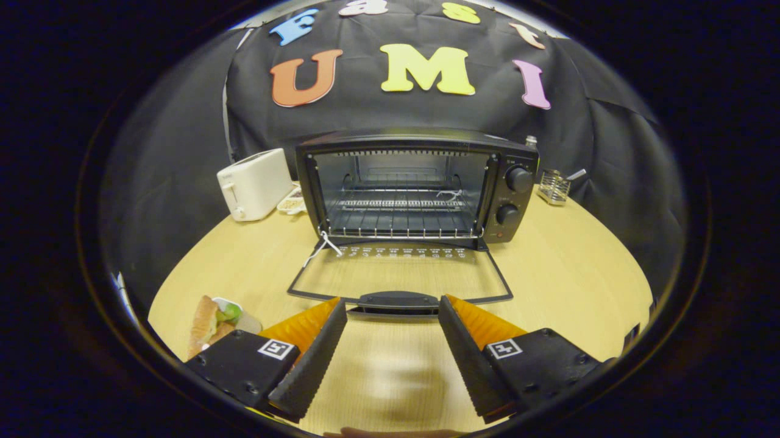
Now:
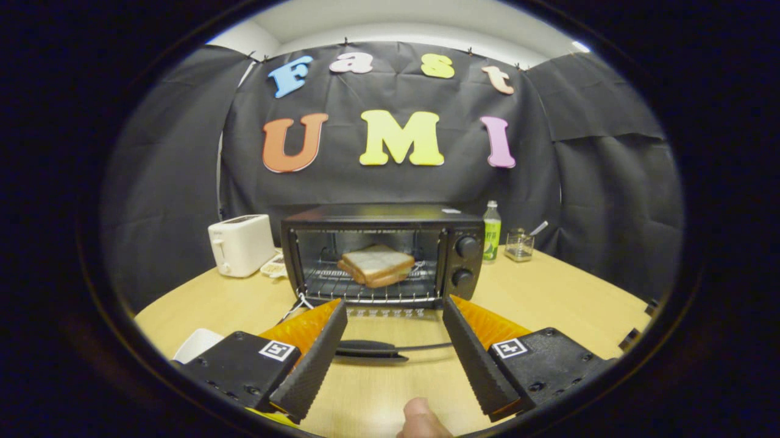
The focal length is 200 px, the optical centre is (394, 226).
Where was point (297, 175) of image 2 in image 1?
[311, 107]
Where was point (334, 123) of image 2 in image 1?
[349, 56]
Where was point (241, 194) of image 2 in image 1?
[252, 135]
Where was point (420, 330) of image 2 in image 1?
[458, 275]
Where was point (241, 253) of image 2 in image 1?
[254, 194]
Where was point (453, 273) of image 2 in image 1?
[499, 207]
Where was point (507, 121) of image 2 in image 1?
[541, 69]
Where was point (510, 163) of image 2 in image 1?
[546, 105]
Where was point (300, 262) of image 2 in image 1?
[321, 192]
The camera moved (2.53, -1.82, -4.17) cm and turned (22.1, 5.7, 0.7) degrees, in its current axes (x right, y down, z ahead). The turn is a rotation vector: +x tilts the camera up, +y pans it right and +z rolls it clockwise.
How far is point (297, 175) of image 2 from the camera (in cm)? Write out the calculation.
Match in image 1: (311, 107)
Lens distortion: too large to triangulate
Depth ≈ 71.8 cm
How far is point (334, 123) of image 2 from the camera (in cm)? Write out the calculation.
Match in image 1: (349, 56)
Lens distortion: too large to triangulate
Depth ≈ 72.5 cm
